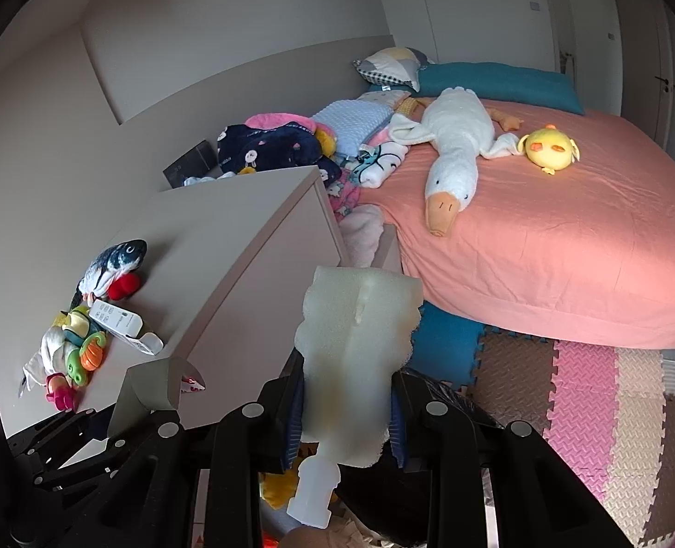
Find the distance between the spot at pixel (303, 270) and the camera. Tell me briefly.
Approximately 39.4 cm.
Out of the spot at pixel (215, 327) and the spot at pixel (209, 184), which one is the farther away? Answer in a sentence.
That's the spot at pixel (209, 184).
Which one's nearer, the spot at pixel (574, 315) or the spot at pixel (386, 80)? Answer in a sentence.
The spot at pixel (574, 315) is nearer the lens.
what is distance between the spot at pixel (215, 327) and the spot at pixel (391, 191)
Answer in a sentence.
It's about 64.7 cm.
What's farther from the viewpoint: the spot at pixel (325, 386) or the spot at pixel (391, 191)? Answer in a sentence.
The spot at pixel (391, 191) is further away.
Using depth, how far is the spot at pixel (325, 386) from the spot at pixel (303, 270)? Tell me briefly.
About 30.6 cm.
